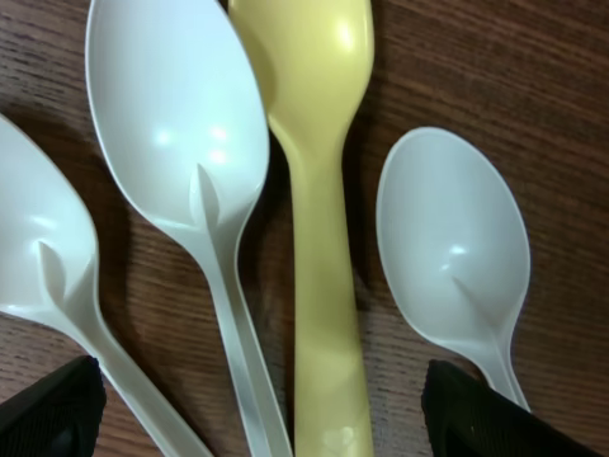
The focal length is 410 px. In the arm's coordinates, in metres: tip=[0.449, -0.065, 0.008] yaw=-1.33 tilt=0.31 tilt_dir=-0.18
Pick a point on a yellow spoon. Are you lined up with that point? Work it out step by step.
Yellow spoon: pixel (307, 37)
Where the gripper would land: (254, 349)
Gap right in the picture ≈ 0.012 m
Gap up in the picture ≈ 0.078 m
Picture right, in the arm's axes = (cos(yaw), sin(yaw)) = (cos(-1.33), sin(-1.33)) = (0.238, -0.971)
Picture up, in the arm's axes = (-sin(yaw), cos(yaw)) = (0.971, 0.238)
Move = gap right · picture right + gap up · picture up = 0.012 · (0.238, -0.971) + 0.078 · (0.971, 0.238) = (0.079, 0.007) m
Target = tip + move = (0.449, -0.065) + (0.079, 0.007) = (0.528, -0.058) m
Length of the move = √(0.079² + 0.007²) = 0.079 m
Lined up (within 0.02 m)? 0.079 ≥ 0.02, so no
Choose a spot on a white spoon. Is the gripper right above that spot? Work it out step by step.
White spoon: pixel (451, 229)
Where the gripper would land: (254, 349)
Gap right in the picture ≈ 0.050 m
Gap up in the picture ≈ 0.033 m
Picture right, in the arm's axes = (cos(yaw), sin(yaw)) = (cos(-1.33), sin(-1.33)) = (0.238, -0.971)
Picture up, in the arm's axes = (-sin(yaw), cos(yaw)) = (0.971, 0.238)
Move = gap right · picture right + gap up · picture up = 0.050 · (0.238, -0.971) + 0.033 · (0.971, 0.238) = (0.044, -0.041) m
Target = tip + move = (0.449, -0.065) + (0.044, -0.041) = (0.493, -0.106) m
Length of the move = √(0.044² + (-0.041)²) = 0.060 m
Lined up (within 0.02 m)? 0.060 ≥ 0.02, so no
